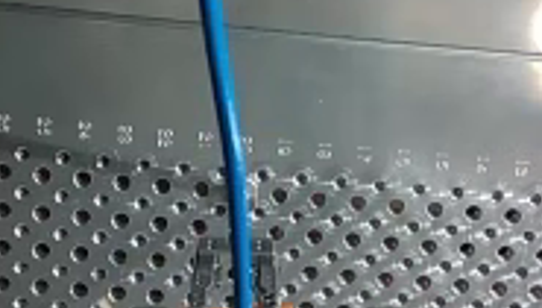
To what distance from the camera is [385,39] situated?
1.420 ft

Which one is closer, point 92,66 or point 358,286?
point 92,66

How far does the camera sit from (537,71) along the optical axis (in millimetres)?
438

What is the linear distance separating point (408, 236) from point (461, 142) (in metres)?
0.054

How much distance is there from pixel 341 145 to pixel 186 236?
0.092 m

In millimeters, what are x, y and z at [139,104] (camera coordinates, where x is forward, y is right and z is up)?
(436, -65, 24)

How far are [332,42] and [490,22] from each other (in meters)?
0.076

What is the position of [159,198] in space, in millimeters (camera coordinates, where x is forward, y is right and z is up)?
(446, -57, -22)

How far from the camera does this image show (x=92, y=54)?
0.430 meters

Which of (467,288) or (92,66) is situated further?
(467,288)

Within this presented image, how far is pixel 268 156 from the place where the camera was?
44.4 cm

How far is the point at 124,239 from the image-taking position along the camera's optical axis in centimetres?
45.0

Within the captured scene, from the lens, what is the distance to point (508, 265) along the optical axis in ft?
1.506

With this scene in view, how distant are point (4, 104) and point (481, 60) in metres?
0.233

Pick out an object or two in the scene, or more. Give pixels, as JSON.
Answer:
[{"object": "blue cable", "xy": [215, 51]}, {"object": "small metal clip", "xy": [235, 268]}]

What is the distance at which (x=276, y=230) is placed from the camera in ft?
1.473

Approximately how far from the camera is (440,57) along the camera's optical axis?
436mm
